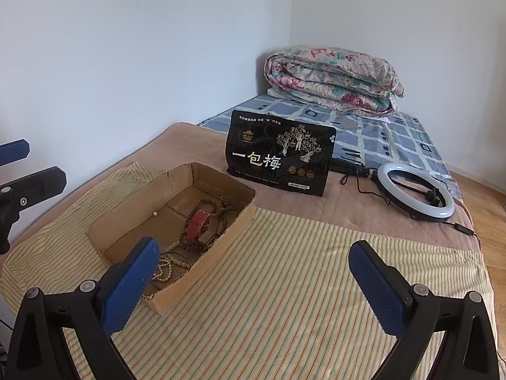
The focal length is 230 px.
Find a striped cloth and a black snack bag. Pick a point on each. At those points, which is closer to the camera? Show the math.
Striped cloth: pixel (279, 319), depth ≈ 26.0 cm
Black snack bag: pixel (273, 151), depth ≈ 50.0 cm
Comparison: 26.0 < 50.0
Closer to the camera: striped cloth
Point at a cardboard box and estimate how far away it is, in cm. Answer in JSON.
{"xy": [172, 195], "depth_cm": 44.3}
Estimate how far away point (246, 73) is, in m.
1.092
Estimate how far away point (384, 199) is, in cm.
48.5
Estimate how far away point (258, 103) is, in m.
1.135
